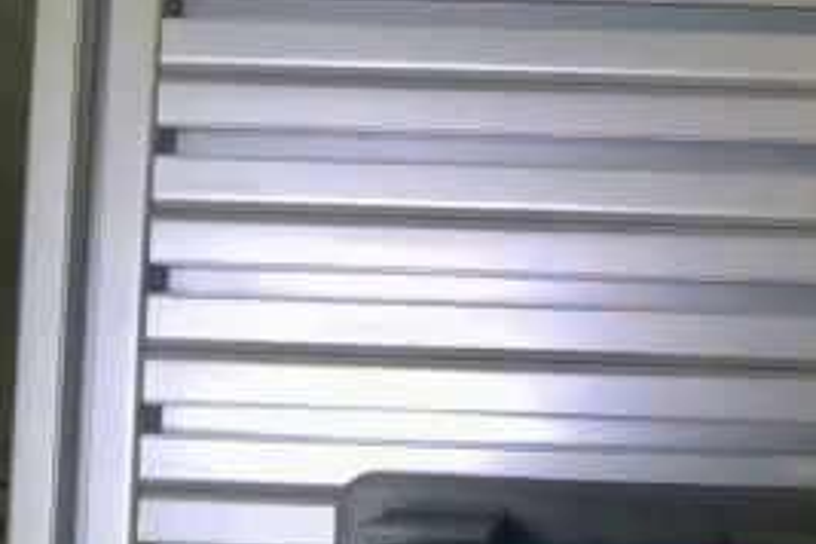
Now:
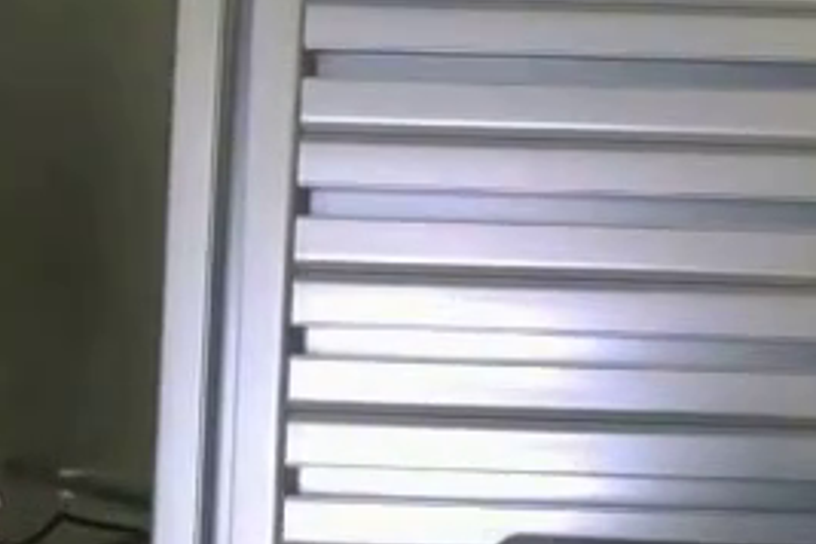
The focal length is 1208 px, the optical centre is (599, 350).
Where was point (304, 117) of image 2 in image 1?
[163, 58]
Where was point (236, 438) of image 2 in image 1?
[96, 376]
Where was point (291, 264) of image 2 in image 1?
[151, 203]
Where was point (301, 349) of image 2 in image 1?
[161, 288]
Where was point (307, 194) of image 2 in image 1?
[168, 134]
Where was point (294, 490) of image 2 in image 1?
[155, 427]
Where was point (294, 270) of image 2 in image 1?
[154, 209]
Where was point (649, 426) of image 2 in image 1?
[507, 364]
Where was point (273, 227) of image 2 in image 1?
[133, 167]
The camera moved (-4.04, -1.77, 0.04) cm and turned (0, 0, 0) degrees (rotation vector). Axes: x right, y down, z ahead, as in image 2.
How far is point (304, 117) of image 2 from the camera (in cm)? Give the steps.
In image 1: (163, 58)
Lens distortion: small
With the camera's turn undone = (163, 58) rotated by (0, 0, 0) degrees = (163, 58)
Shift in x = 163 - 304 = -141 px
Pixels from centre = 163 - 599 = -436 px
Depth = (focal length * move right - pixels from centre * move ahead) / shift = (1208 * (-4.04) - (-436) * 0.04) / (-141) = (-4880.32 - (-17.44)) / (-141) = -4862.88 / (-141) = 34.5 cm
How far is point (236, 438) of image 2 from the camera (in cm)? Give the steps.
In image 1: (96, 376)
Lens distortion: small
With the camera's turn undone = (96, 376) rotated by (0, 0, 0) degrees = (96, 376)
Shift in x = 96 - 236 = -140 px
Pixels from centre = 96 - 599 = -503 px
Depth = (focal length * move right - pixels from centre * move ahead) / shift = (1208 * (-4.04) - (-503) * 0.04) / (-140) = (-4880.32 - (-20.12)) / (-140) = -4860.2 / (-140) = 34.7 cm
